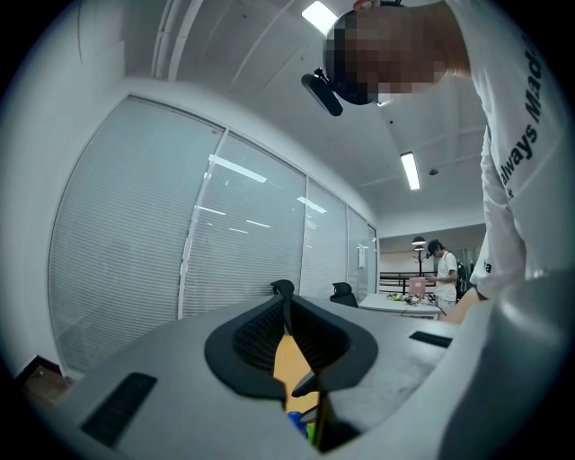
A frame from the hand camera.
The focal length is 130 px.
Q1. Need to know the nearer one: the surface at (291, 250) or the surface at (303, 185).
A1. The surface at (291, 250)

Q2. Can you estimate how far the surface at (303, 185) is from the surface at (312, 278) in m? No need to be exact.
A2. 1.1 m

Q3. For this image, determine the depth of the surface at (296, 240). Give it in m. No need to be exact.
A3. 1.4 m

